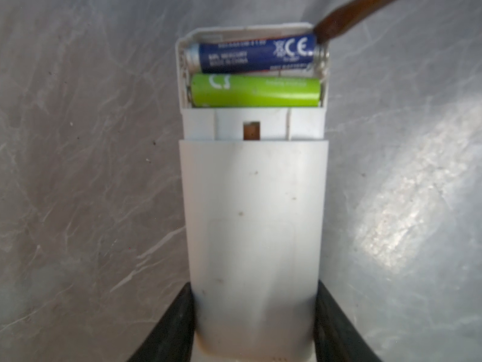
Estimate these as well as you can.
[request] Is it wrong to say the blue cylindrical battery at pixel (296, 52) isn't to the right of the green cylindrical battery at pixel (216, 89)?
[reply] Yes
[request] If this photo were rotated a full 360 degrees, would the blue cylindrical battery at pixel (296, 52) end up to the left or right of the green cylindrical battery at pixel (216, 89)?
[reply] Right
